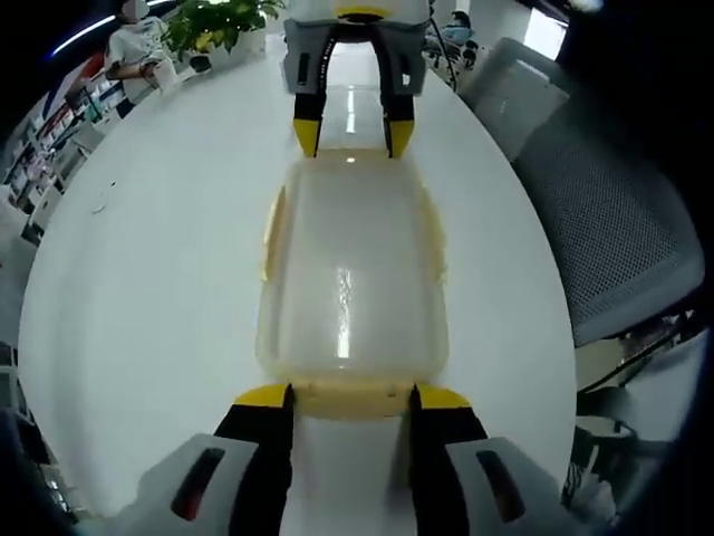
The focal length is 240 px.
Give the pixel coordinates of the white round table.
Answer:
(146, 302)

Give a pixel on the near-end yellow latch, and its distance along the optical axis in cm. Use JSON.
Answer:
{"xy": [347, 392], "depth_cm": 11.1}

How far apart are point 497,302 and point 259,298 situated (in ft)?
0.534

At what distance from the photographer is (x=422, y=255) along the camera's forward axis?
15.0 centimetres

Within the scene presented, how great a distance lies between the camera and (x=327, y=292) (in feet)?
0.451

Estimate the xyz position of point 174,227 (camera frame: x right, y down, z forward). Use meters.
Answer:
(-0.166, -0.046, 0.171)

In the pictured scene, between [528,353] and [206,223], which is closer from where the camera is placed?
[528,353]

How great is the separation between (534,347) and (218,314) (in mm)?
227

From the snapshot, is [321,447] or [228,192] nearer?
[321,447]

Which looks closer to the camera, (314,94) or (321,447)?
(321,447)

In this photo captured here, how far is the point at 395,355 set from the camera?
12.3cm

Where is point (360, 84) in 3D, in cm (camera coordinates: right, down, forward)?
(1.3, -31.3, 29.1)

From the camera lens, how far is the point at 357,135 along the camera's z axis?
0.217 metres

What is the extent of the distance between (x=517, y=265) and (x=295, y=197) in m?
0.184

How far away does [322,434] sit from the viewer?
11.1 centimetres

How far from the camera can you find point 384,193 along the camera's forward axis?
0.175 metres

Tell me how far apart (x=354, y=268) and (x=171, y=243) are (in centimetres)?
16.6

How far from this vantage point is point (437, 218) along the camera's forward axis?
6.71 inches

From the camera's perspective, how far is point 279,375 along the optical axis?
119mm
